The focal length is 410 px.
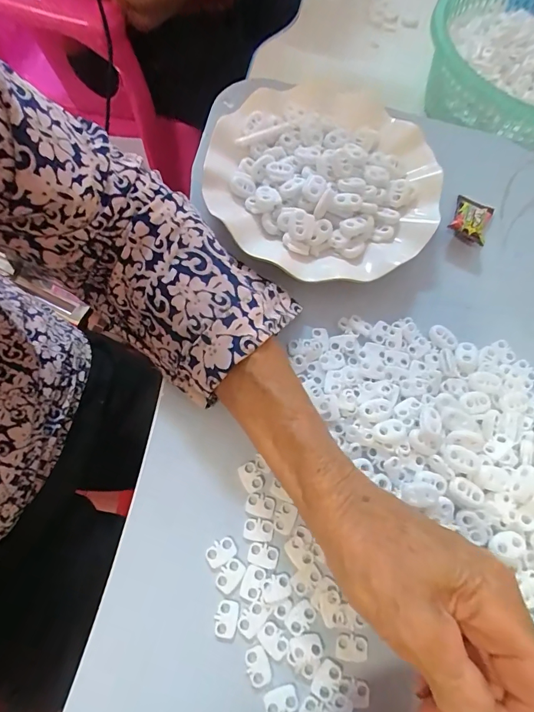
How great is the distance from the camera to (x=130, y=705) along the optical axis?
0.695ft

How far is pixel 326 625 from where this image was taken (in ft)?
0.775

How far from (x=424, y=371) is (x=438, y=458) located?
6.2cm

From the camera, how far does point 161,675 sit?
0.218 m

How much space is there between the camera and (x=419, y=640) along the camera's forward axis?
167 mm

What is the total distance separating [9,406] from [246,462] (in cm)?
21.0

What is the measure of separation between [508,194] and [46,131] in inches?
14.58

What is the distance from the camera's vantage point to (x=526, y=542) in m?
0.264

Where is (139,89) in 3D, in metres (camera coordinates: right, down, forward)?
(-0.212, -0.443, 0.670)

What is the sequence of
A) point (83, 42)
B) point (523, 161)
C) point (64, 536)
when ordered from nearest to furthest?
point (523, 161) → point (64, 536) → point (83, 42)

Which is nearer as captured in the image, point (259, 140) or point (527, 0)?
point (259, 140)

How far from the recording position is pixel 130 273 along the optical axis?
0.249 meters

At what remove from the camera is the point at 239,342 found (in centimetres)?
22.9

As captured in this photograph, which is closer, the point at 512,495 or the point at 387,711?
the point at 387,711

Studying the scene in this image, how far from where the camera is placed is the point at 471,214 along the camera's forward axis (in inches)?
13.48

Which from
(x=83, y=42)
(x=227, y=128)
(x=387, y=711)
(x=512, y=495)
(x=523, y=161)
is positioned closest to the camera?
(x=387, y=711)

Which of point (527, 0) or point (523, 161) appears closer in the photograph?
point (523, 161)

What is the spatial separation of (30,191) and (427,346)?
27.1cm

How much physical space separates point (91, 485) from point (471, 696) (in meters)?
0.410

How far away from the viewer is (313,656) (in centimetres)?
23.0

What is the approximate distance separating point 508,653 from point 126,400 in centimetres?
39.1

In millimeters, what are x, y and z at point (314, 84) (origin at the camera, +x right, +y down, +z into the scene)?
(56, -324, 491)

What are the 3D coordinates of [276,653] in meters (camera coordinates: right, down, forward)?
(0.005, 0.166, 0.229)
